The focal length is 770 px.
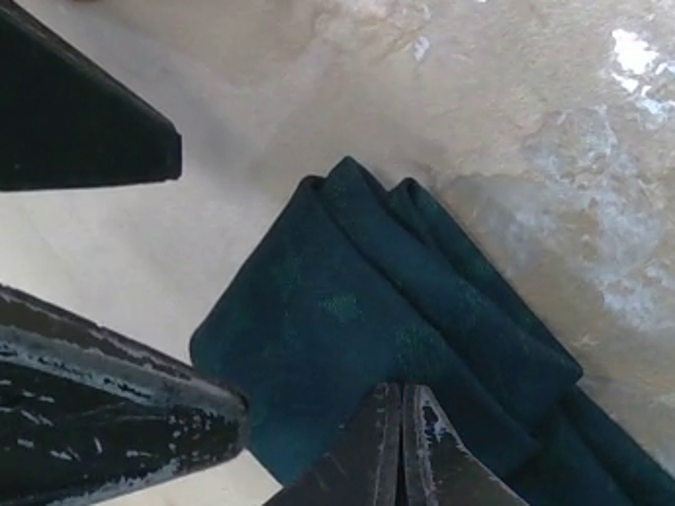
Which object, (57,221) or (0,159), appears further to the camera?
(57,221)

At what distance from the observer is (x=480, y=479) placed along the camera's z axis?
9.2 centimetres

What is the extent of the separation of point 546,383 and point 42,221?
172 mm

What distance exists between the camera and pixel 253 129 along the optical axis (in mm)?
210

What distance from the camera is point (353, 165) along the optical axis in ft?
0.568

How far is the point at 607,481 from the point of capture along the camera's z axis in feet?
0.506

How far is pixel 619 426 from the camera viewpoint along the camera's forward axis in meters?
0.162

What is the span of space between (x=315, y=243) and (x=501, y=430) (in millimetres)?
55

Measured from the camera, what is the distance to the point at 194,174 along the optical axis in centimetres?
22.1

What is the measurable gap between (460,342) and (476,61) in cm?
6.7

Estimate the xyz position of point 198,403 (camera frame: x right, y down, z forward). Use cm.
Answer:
(-1.9, 2.1, 10.8)

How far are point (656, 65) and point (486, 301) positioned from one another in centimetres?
6.1

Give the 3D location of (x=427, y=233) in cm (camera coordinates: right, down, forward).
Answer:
(2.0, -0.4, 17.0)

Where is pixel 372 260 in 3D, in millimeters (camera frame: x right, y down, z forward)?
(8, 2, 163)

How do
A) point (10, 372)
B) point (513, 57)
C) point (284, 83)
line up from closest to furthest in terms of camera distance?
point (10, 372)
point (513, 57)
point (284, 83)

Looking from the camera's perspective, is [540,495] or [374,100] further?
[374,100]

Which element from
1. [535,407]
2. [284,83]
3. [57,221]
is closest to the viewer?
[535,407]

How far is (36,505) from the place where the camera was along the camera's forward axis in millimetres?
108

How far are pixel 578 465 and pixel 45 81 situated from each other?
0.131 metres

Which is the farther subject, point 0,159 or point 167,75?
point 167,75

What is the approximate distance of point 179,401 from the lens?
0.346 feet

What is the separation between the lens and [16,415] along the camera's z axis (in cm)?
9.7

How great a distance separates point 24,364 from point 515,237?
11.4 centimetres
